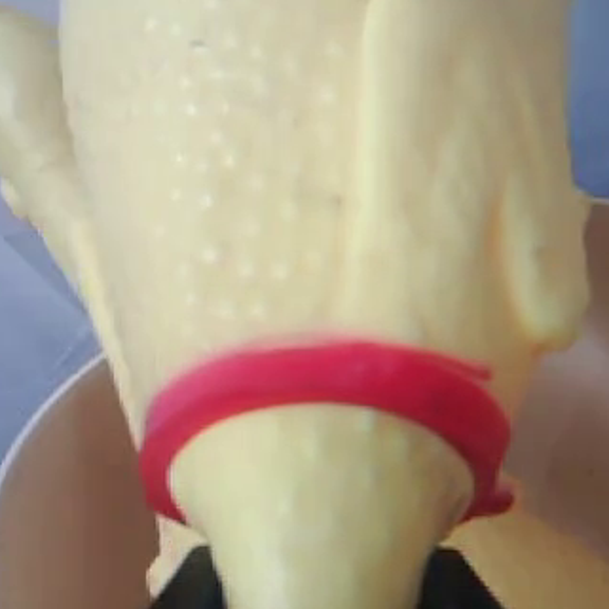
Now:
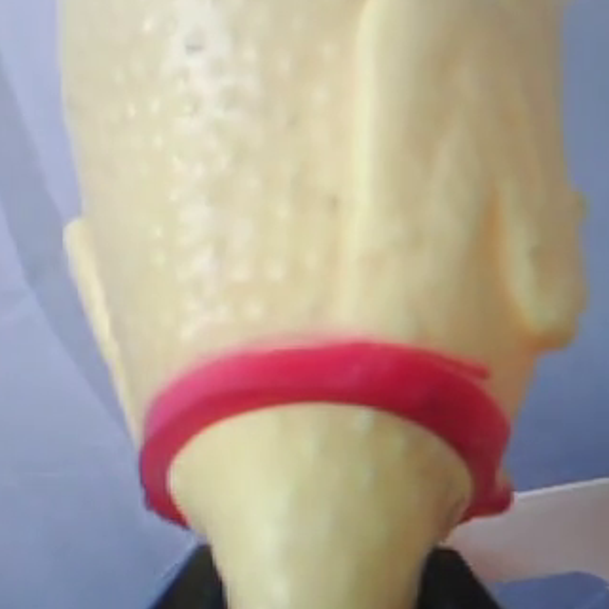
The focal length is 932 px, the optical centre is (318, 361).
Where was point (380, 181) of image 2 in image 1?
moved
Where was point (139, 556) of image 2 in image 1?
[39, 342]
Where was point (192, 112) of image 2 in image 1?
moved
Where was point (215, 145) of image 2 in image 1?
moved
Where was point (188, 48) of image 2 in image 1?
moved
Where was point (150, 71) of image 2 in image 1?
moved
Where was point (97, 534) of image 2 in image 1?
out of view
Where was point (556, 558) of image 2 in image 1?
hidden
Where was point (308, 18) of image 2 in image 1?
moved
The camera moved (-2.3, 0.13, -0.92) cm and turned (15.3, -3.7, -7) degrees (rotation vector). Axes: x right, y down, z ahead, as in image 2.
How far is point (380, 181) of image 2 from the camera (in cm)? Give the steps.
In image 1: it moved, so can't triangulate
Depth by eye ~ 9.4 cm
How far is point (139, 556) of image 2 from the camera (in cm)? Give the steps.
In image 1: (39, 342)
Lens distortion: small
Corrected for the turn = (39, 342) rotated by (-15.3, 3.7, 7) degrees = (86, 562)
Parallax in x = 86 - 139 = -53 px
Pixels from centre = 86 - 318 = -232 px
Depth = (focal length * move right - pixels from centre * move ahead) / parallax = (932 * (-2.3) - (-232) * (-0.92)) / (-53) = (-2143.6 - 213.44) / (-53) = -2357.04 / (-53) = 44.5 cm
